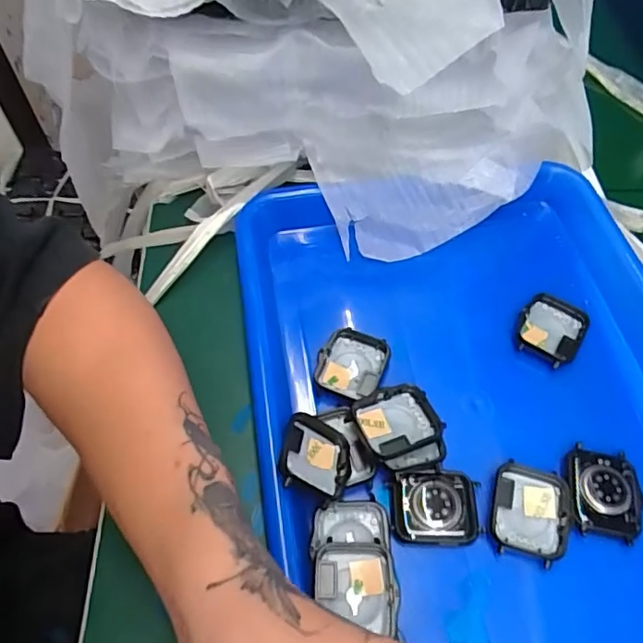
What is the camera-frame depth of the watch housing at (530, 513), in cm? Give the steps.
Edges: (544, 472), (545, 566)
Real size across the line of sight: about 4.8 cm
Apparent size = sqrt((545 - 544)^2 + (566 - 472)^2) = 94 px
Focal length: about 540 px
Distance from the camera = focal length * real size / apparent size = 540 * 4.8 / 94 = 27.6 cm
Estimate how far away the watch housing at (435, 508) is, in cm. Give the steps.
Edges: (390, 508), (477, 509)
Real size across the line of sight: about 4.4 cm
Apparent size = sqrt((477 - 390)^2 + (509 - 508)^2) = 87 px
Distance from the camera = focal length * real size / apparent size = 540 * 4.4 / 87 = 27.3 cm
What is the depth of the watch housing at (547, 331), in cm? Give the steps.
Edges: (519, 313), (580, 346)
Real size across the line of sight: about 4.3 cm
Apparent size = sqrt((580 - 519)^2 + (346 - 313)^2) = 69 px
Distance from the camera = focal length * real size / apparent size = 540 * 4.3 / 69 = 33.7 cm
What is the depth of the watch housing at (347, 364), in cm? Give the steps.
Edges: (319, 351), (383, 375)
Real size across the line of sight: about 4.1 cm
Apparent size = sqrt((383 - 319)^2 + (375 - 351)^2) = 68 px
Distance from the camera = focal length * real size / apparent size = 540 * 4.1 / 68 = 32.6 cm
